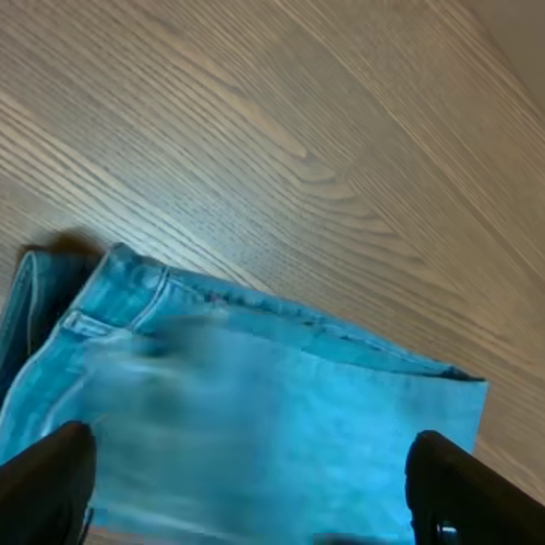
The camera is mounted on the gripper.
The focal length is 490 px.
Compute the lateral displacement of the cloth located at (x=258, y=409) from the center of the fingertips. Use metres. Reply in plain English. Roughly 0.004 m right.
How far does the hand have to reach forward to get level with the cloth located at (x=258, y=409)? Use metres. Reply in plain English. Something like 0.261 m.
